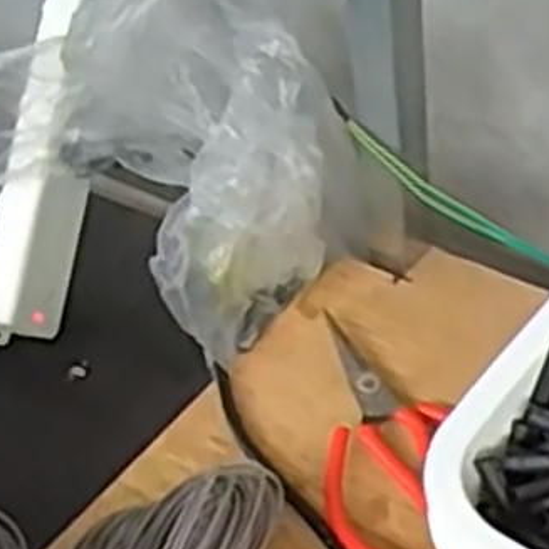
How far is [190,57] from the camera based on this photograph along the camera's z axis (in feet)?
2.01

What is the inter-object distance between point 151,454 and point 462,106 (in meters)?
0.26

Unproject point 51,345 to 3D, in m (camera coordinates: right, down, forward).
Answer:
(-0.129, 0.041, 0.737)

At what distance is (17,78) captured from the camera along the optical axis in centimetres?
68.6

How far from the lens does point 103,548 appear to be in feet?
1.76

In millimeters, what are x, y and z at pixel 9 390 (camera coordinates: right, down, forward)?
(-157, 69, 753)

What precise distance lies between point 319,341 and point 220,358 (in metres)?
0.05

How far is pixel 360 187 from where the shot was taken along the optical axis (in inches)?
26.63

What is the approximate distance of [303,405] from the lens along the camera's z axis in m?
0.59

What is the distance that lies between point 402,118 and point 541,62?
0.09m

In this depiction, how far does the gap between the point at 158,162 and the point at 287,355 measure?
0.14 meters

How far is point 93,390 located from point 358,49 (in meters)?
0.27

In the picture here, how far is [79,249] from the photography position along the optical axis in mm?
737

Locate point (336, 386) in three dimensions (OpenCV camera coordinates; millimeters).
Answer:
(29, 53, 590)

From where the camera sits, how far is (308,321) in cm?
63.6

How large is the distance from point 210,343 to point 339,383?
0.07m

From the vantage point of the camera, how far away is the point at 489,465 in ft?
1.50

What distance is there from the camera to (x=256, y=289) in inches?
25.22
